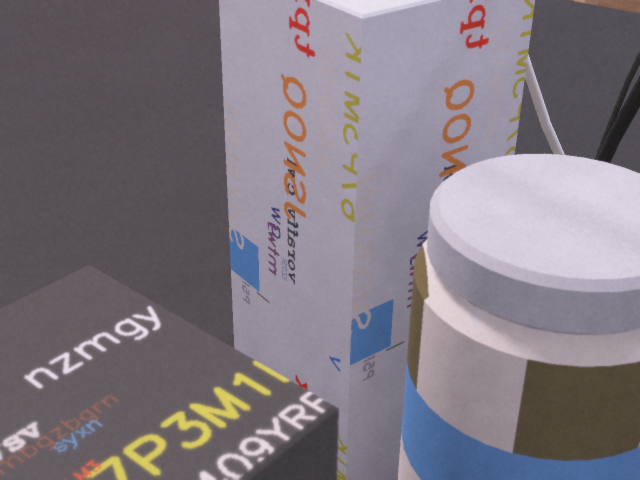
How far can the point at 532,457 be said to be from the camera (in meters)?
0.22

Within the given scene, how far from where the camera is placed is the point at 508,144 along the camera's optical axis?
300 millimetres

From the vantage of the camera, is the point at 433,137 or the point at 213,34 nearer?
the point at 433,137

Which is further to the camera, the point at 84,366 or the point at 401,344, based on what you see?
the point at 401,344

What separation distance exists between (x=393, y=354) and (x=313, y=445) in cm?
16.5

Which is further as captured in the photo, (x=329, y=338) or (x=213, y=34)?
(x=213, y=34)

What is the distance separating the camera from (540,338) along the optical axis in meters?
0.21

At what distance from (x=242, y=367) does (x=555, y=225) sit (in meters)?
0.10

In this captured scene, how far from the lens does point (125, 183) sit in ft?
1.84

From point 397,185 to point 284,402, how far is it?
0.446 feet

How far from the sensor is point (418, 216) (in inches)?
11.32

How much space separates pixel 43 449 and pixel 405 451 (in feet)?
0.46

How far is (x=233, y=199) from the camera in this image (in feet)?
1.07

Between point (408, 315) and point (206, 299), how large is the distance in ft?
0.57

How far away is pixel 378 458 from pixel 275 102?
0.13 m

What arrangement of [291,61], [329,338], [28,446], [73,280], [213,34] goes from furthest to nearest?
1. [213,34]
2. [329,338]
3. [291,61]
4. [73,280]
5. [28,446]

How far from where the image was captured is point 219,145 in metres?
0.61

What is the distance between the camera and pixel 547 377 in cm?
21.1

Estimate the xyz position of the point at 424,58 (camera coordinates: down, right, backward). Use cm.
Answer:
(-5.0, 2.9, -26.0)

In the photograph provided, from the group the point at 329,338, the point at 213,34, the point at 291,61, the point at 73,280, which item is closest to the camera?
the point at 73,280

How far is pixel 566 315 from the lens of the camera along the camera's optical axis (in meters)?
0.20

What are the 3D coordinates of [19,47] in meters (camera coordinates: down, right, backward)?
(-0.156, -0.244, -0.761)

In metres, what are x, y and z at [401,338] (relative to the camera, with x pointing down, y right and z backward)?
(0.032, 0.027, -0.309)
